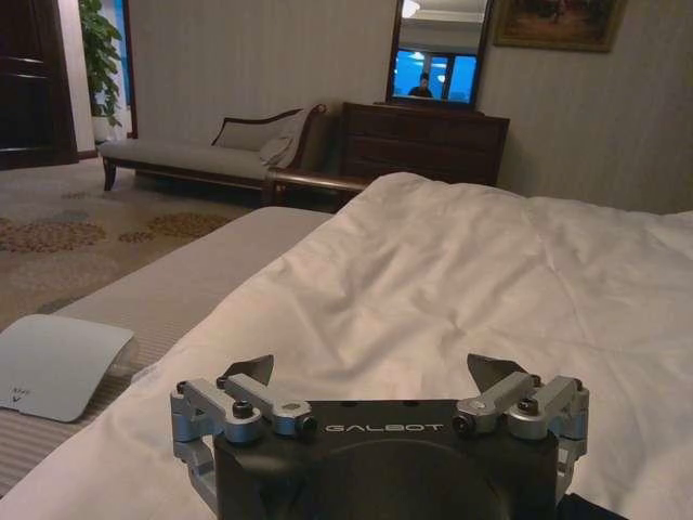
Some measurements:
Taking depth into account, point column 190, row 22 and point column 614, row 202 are 3.65 m apart.
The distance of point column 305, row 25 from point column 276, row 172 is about 2.12 m.
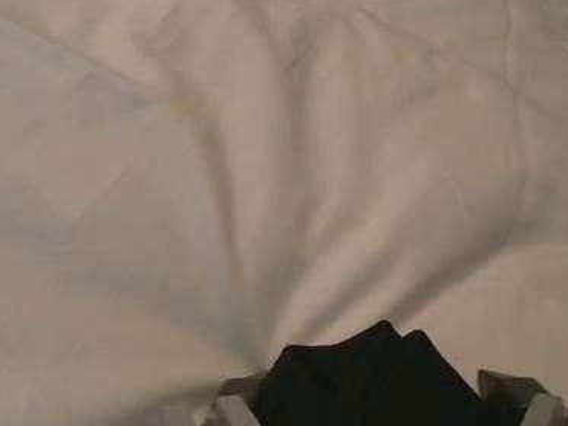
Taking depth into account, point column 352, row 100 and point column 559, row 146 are 0.16 m apart.
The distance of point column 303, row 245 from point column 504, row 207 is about 0.13 m.
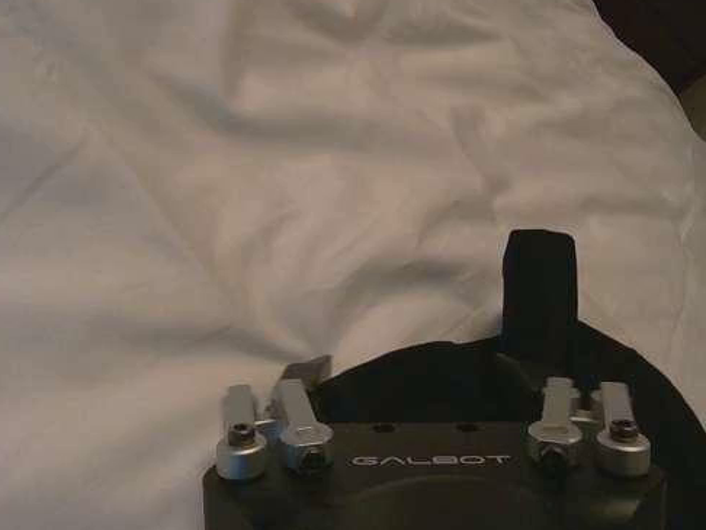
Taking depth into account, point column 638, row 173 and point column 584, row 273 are 0.31 m apart.
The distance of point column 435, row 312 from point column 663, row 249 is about 0.35 m.
